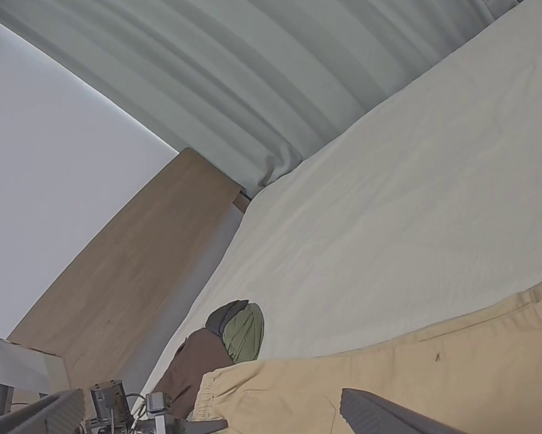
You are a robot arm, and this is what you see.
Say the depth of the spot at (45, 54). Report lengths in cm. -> 122.6 cm
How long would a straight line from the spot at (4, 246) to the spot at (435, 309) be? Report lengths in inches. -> 50.6 in
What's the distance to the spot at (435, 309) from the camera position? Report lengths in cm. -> 32.0 cm
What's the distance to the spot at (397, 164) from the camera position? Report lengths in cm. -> 64.9 cm
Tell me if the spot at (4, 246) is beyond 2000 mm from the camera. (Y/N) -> N
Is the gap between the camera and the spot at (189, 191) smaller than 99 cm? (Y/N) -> N
